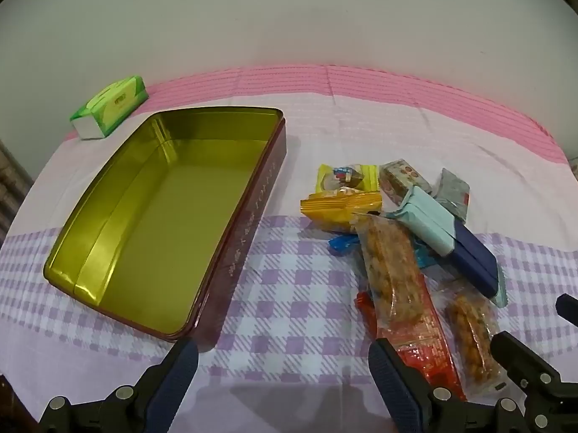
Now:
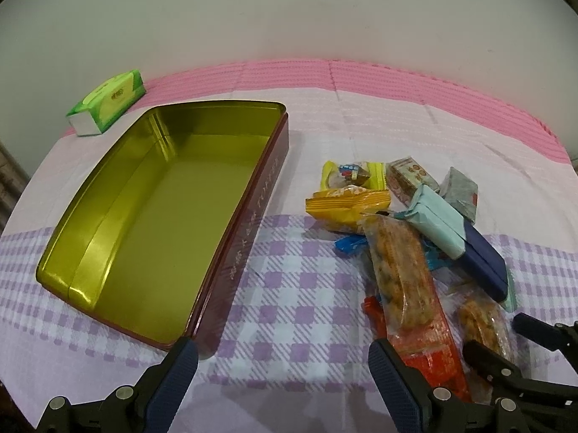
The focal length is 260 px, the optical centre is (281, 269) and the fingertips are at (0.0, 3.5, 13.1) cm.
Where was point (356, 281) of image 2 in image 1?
[349, 278]
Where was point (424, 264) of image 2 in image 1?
[414, 261]
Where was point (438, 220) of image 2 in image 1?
[427, 219]
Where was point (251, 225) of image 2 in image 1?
[249, 225]
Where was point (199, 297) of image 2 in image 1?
[200, 292]
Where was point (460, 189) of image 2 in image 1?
[451, 189]
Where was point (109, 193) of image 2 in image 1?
[112, 196]
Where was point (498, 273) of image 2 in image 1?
[489, 270]
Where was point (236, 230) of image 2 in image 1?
[234, 230]
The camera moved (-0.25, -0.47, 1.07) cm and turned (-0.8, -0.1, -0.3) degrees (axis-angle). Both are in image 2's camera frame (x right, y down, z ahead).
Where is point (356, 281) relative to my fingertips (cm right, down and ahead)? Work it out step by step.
Match in image 1: (349, 278)
Lens distortion: small
Corrected for the turn = (349, 278) rotated by (0.8, 0.1, 0.3) degrees = (349, 275)
Disparity in x = 349 - 356 = -7 px, too small to triangulate
Estimated depth: about 18.8 cm
Right of the camera = (x - centre x) * depth / focal length = (356 - 281) * 18.8 / 260 = 5.4 cm
Down from the camera = (y - centre y) * depth / focal length = (281 - 269) * 18.8 / 260 = 0.9 cm
From the fingertips = (right, down, depth) - fingertips = (5.4, 0.9, 18.8) - (0.0, 3.5, 13.1) = (5.4, -2.6, 5.7) cm
Is that point where the fingertips would close? no
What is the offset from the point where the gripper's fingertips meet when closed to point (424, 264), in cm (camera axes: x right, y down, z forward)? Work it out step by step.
Match in image 1: (414, 261)
Lens distortion: too large to triangulate
Estimated depth: about 15.7 cm
Right of the camera: about 9.7 cm
Down from the camera: about -0.4 cm
From the fingertips = (right, down, depth) - fingertips = (9.7, -0.4, 15.7) - (0.0, 3.5, 13.1) = (9.7, -3.9, 2.6) cm
Is that point where the fingertips would close? no
